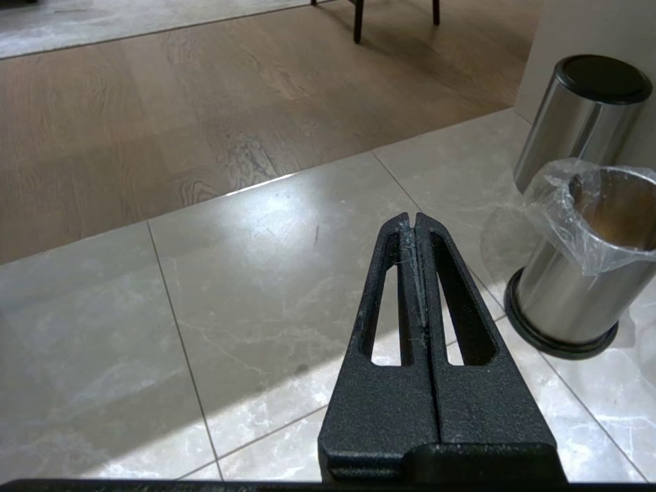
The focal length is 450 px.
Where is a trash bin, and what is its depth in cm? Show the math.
Position in the image: (603, 210)
Edges: (528, 186), (631, 302)
Size in the image = sqrt((631 - 528)**2 + (302 - 186)**2) = 155 px
Actual size ~ 25.5 cm
Depth = focal length * actual size / size in the image = 450 * 25.5 / 155 = 74.0 cm
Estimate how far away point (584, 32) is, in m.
1.09
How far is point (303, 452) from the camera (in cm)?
73.5
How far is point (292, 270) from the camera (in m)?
0.98
